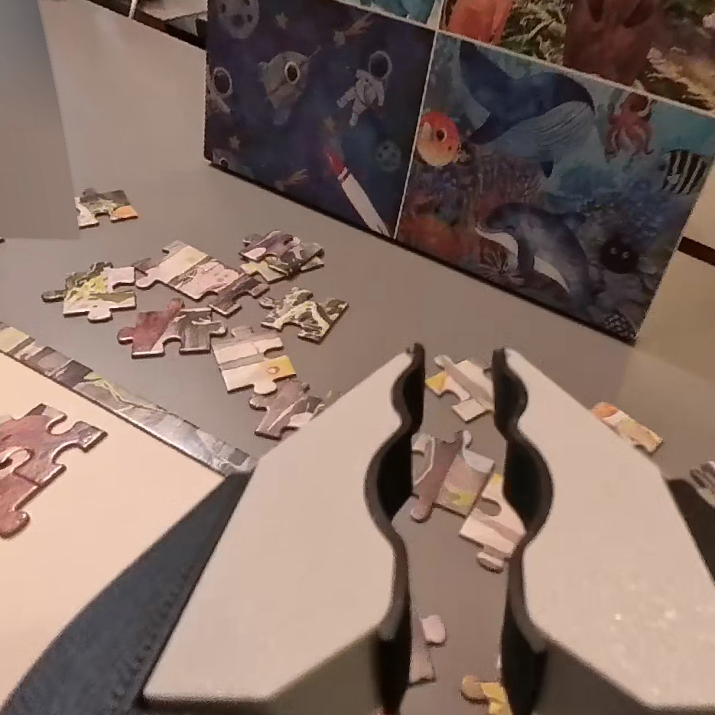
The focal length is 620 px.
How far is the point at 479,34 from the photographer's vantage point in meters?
0.308

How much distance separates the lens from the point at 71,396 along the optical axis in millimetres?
287

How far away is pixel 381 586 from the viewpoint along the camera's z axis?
2.93 inches

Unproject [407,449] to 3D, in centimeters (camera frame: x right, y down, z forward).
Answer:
(1.0, 1.6, 10.4)

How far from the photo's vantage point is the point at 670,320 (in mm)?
320

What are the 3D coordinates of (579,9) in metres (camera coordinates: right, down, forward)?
(0.104, -0.156, 0.278)

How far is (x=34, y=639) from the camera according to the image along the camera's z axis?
0.208 meters

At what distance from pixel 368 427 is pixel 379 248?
27.7cm

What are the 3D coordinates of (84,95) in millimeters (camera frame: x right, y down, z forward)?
(-189, -189, 515)

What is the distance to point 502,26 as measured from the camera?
30.1 centimetres

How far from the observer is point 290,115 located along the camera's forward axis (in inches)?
15.35

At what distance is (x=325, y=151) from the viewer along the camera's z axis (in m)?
0.383

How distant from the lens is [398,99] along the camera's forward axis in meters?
0.345
